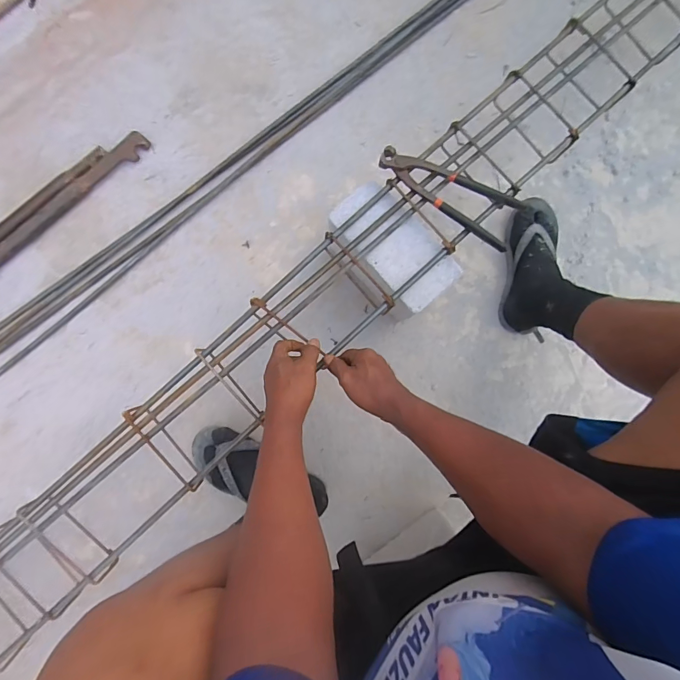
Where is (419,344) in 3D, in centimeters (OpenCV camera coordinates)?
(15.7, 0.8, 76.5)

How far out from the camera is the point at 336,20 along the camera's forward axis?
2.654 ft

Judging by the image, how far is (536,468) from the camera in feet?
1.070

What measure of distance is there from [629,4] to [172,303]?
3.100 ft

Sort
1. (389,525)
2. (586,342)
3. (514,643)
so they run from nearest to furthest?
(514,643) < (586,342) < (389,525)

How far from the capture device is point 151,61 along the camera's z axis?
30.95 inches

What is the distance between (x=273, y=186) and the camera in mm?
759

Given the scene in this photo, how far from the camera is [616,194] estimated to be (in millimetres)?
812

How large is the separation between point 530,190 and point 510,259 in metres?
0.183

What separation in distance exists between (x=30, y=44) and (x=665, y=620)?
123.7 cm

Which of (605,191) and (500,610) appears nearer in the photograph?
(500,610)

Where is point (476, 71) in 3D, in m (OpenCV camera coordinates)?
(0.281, -0.553, 0.805)

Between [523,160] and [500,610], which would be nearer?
[500,610]

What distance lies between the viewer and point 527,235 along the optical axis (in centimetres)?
73.2

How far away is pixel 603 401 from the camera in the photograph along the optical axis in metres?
0.778

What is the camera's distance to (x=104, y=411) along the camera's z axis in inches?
28.86

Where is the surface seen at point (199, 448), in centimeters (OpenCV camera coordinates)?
(-25.4, 19.6, 70.5)

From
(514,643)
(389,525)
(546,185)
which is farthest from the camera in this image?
(546,185)

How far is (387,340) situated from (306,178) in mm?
353

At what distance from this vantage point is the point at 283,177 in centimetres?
75.8

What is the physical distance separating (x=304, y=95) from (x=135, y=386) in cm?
66.3

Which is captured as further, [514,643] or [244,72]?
[244,72]

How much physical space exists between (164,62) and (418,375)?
0.808m
